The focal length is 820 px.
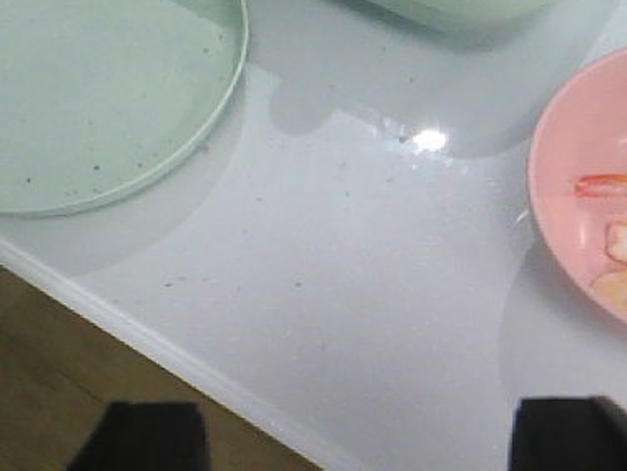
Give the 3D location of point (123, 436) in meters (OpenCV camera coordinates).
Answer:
(-0.023, 0.025, 0.103)

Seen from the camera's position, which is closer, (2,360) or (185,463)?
(185,463)

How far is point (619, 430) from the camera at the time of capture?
98 mm

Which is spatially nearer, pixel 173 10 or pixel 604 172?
pixel 604 172

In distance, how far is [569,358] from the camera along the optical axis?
333 mm

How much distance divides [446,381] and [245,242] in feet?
0.351

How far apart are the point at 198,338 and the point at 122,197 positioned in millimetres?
76

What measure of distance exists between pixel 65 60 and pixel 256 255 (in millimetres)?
145

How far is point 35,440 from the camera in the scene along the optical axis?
1.131 metres

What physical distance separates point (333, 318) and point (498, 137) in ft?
0.389

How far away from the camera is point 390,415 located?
32.6 cm

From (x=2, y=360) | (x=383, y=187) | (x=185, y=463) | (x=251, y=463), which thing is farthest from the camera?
(x=2, y=360)

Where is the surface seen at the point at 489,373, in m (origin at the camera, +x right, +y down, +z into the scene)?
(0.072, 0.056, 0.332)

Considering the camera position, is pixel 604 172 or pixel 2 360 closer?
pixel 604 172

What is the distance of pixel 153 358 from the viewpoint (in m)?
0.347

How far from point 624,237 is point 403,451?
12.8cm

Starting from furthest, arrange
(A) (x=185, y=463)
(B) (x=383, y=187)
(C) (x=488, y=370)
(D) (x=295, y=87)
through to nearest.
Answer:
(D) (x=295, y=87)
(B) (x=383, y=187)
(C) (x=488, y=370)
(A) (x=185, y=463)

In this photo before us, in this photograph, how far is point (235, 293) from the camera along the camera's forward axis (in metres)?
0.354

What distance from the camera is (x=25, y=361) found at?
1183 millimetres

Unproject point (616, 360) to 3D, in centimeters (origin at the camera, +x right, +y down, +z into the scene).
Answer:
(12.4, 5.1, 33.2)

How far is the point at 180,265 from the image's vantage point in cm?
36.1

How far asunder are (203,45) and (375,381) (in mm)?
190

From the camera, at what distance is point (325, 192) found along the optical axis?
1.227 feet
